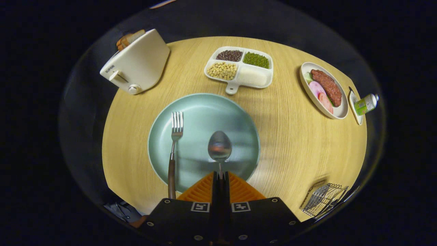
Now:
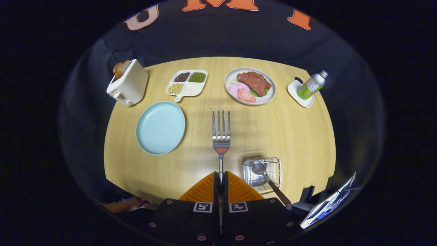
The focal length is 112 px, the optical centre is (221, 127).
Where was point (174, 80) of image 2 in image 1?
[217, 57]
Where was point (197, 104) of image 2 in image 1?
[264, 103]
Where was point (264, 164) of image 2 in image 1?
[325, 192]
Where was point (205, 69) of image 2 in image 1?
[262, 51]
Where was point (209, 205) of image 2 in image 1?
on the gripper
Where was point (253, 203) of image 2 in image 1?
on the gripper
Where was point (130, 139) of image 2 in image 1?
[136, 150]
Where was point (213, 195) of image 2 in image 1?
on the gripper
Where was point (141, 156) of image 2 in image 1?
[158, 181]
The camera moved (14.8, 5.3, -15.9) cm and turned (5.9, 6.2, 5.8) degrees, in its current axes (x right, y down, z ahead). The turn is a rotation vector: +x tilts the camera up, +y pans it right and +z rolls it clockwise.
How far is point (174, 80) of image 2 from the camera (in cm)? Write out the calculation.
Match in image 1: (217, 57)
Lens distortion: too large to triangulate
Estimated depth ≈ 42.2 cm
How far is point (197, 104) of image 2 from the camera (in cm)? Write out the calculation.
Match in image 1: (264, 103)
Lens distortion: too large to triangulate
Estimated depth ≈ 38.7 cm
